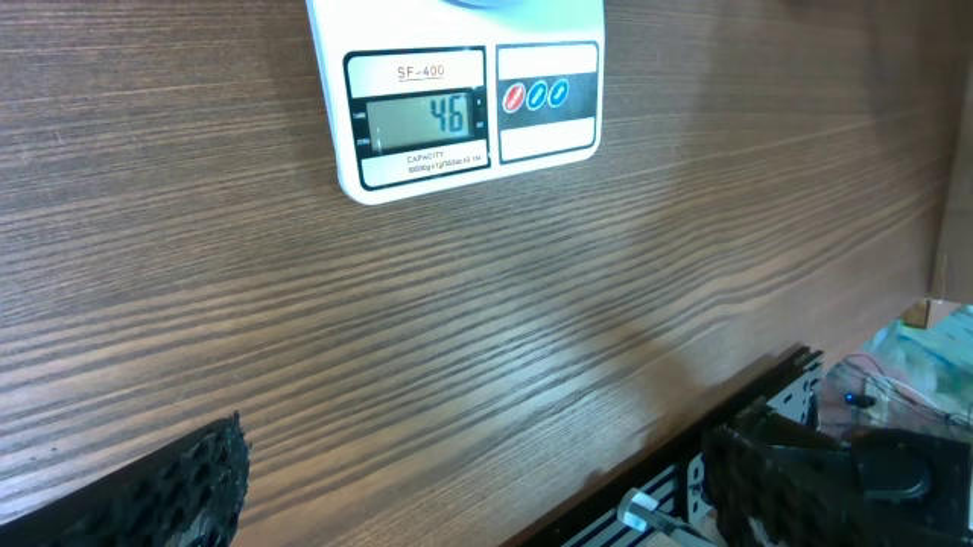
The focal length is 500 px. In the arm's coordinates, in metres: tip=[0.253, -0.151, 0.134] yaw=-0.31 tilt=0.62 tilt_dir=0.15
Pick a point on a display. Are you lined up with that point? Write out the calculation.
Display: pixel (417, 120)
Spot straight below the gripper: (305, 294)
Offset right in the image ≈ 0.046 m
Offset up in the image ≈ 0.075 m
Image right, in the arm's axes = (cos(yaw), sin(yaw)) = (cos(-0.31), sin(-0.31)) = (0.952, -0.305)
Image up, in the arm's axes = (-sin(yaw), cos(yaw)) = (0.305, 0.952)
Move = offset right × image right + offset up × image up = 0.046 × (0.952, -0.305) + 0.075 × (0.305, 0.952) = (0.067, 0.057) m
Target = tip + move = (0.253, -0.151) + (0.067, 0.057) = (0.320, -0.094) m
Distance to move = √(0.067² + 0.057²) = 0.088 m
Lined up (within 0.02 m)? 0.088 ≥ 0.02, so no
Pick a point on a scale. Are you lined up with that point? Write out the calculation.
Scale: pixel (461, 81)
Spot straight below the gripper: (305, 294)
Offset right in the image ≈ 0.068 m
Offset up in the image ≈ 0.093 m
Image right, in the arm's axes = (cos(yaw), sin(yaw)) = (cos(-0.31), sin(-0.31)) = (0.952, -0.305)
Image up, in the arm's axes = (-sin(yaw), cos(yaw)) = (0.305, 0.952)
Move = offset right × image right + offset up × image up = 0.068 × (0.952, -0.305) + 0.093 × (0.305, 0.952) = (0.093, 0.068) m
Target = tip + move = (0.253, -0.151) + (0.093, 0.068) = (0.346, -0.083) m
Distance to move = √(0.093² + 0.068²) = 0.115 m
Lined up (within 0.02 m)? 0.115 ≥ 0.02, so no
